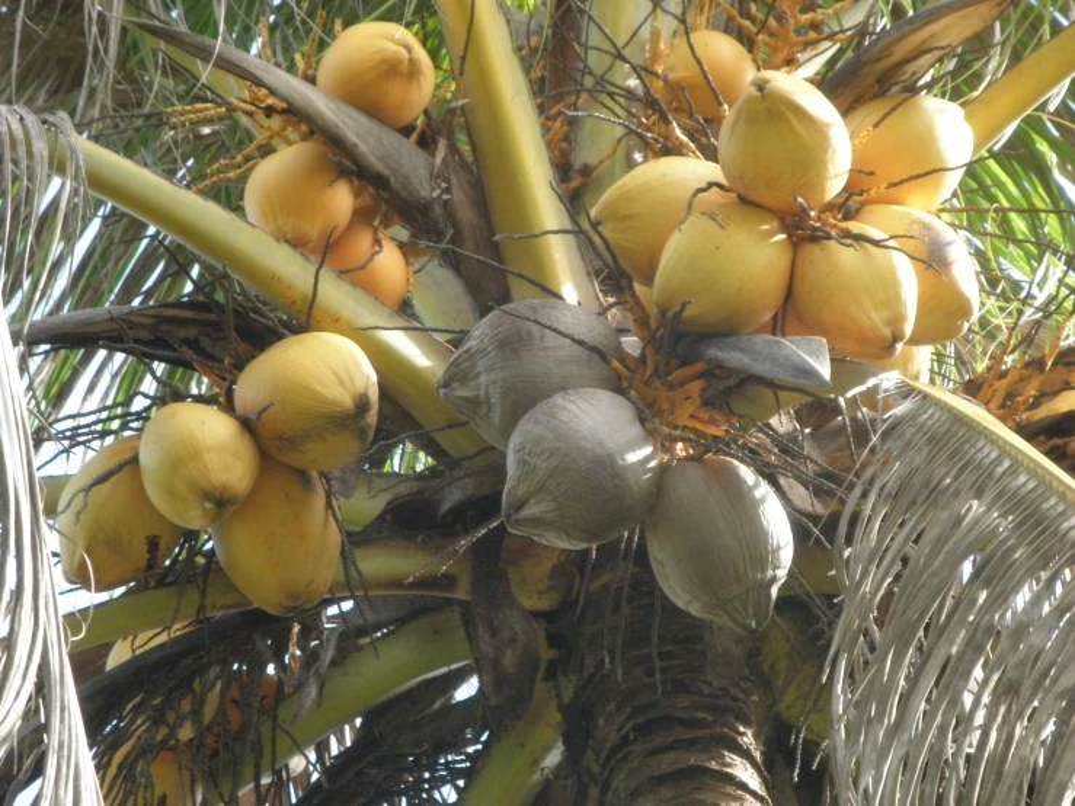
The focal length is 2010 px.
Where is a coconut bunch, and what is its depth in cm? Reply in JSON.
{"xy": [800, 218], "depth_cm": 258.7}
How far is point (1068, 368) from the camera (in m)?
2.856
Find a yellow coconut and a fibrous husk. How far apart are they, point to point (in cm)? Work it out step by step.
Yellow coconut: pixel (281, 540), depth ≈ 276.6 cm
Fibrous husk: pixel (525, 362), depth ≈ 258.8 cm
Difference in the image plane ≈ 41.4 cm
Depth difference = 276.6 − 258.8 = 17.8 cm
Distance = √(difference in the image plane² + depth difference²) = √(41.4² + 17.8²) = 45.1 cm
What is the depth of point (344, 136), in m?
2.979
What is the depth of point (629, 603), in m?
2.980
